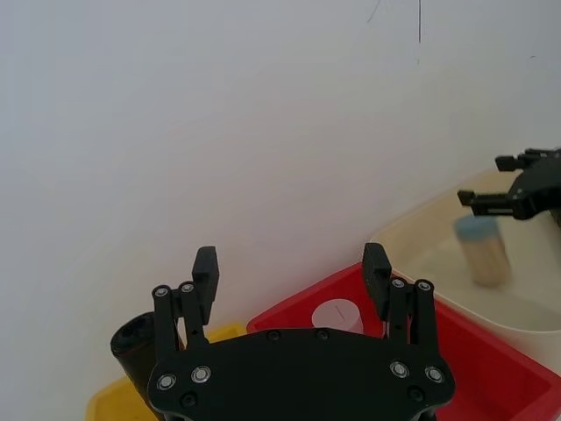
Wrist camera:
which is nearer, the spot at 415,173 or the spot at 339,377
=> the spot at 339,377
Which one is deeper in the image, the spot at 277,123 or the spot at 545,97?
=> the spot at 545,97
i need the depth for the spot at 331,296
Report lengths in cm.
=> around 43.1 centimetres
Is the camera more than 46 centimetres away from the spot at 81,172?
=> no
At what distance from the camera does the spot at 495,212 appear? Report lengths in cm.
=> around 31.9 centimetres
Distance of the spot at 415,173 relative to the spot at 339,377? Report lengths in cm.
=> around 43.1 centimetres
